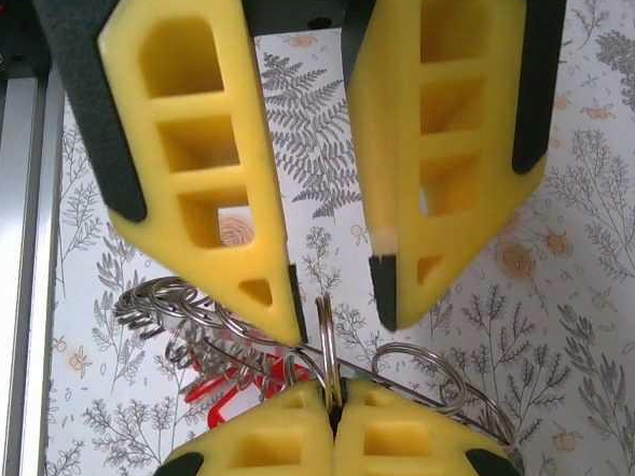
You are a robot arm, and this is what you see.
depth reading for the surface at (177, 433): 24.7 centimetres.
the surface at (436, 55) depth value: 7.6 centimetres.
the surface at (51, 162) vs the surface at (260, 421) farther: The surface at (51, 162).
